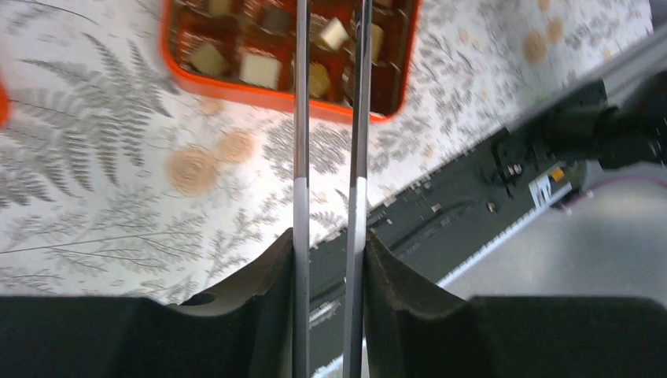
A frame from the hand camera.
Which is the closer of the two, pixel (411, 303) or pixel (444, 229)? -> pixel (411, 303)
Need the farther of pixel (180, 181) and pixel (529, 124) from the camera. -> pixel (529, 124)
If I'm looking through this camera, how far away is pixel (587, 90)? -> 17.1 inches
distance from camera to pixel (28, 186)? -> 9.5 inches
